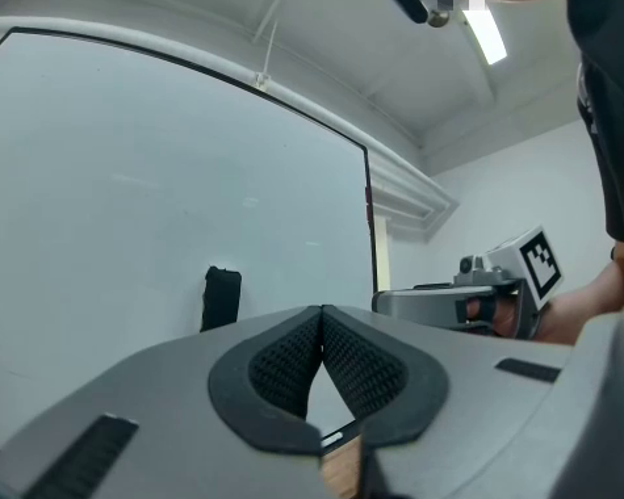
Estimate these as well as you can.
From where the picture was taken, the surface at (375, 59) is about 64 in away.
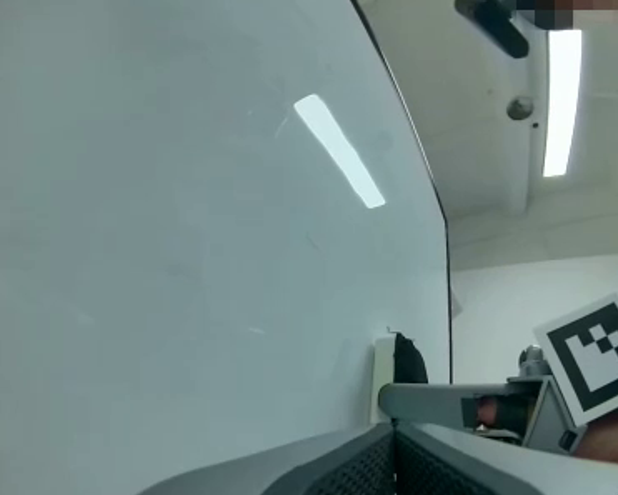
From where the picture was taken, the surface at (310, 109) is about 8 in away.
